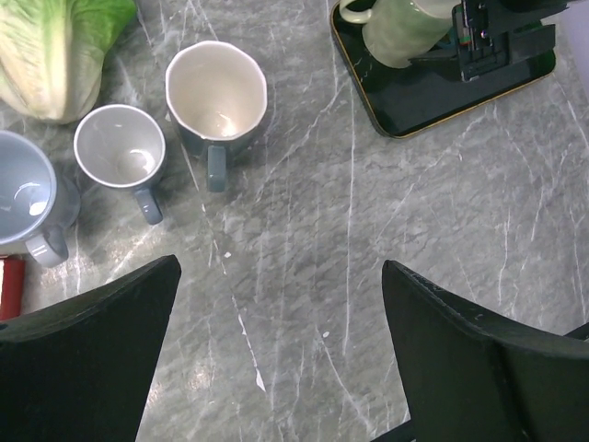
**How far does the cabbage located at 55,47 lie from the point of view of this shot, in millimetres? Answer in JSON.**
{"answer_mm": 290}

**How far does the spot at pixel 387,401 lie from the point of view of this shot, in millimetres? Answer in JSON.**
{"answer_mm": 420}

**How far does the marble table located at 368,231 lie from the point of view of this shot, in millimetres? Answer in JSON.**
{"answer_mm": 434}

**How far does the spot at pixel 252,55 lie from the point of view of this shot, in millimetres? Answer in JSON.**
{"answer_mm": 418}

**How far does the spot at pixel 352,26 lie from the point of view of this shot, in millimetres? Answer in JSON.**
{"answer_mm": 450}

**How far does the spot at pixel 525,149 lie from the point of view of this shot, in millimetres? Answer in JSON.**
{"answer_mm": 508}

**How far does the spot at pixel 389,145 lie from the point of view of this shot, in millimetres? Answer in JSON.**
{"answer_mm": 453}

